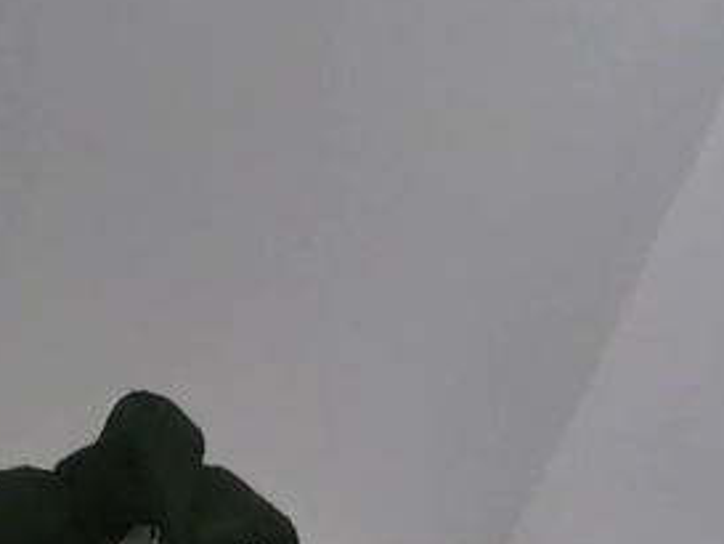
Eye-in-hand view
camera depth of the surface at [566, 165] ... 81.8 centimeters
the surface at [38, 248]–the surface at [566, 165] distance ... 42.8 centimeters
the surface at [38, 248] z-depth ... 55.2 centimeters
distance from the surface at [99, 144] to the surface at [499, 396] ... 49.5 centimeters
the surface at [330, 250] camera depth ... 70.0 centimeters
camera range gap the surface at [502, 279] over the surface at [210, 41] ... 28.1 centimeters
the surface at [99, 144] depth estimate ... 54.5 centimeters
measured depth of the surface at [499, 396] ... 92.7 centimeters
